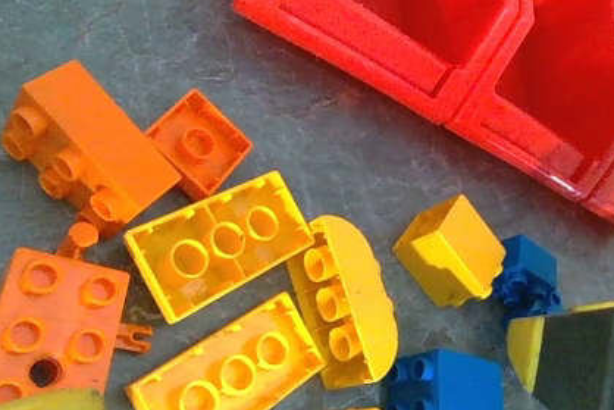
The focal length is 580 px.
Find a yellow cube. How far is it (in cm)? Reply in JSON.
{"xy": [450, 250], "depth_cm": 26.1}
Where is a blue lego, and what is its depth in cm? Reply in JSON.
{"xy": [442, 391], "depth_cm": 22.6}
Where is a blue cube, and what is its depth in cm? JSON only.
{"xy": [525, 287], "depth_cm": 30.2}
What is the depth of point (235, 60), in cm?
25.6
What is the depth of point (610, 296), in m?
0.405
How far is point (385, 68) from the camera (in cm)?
27.0
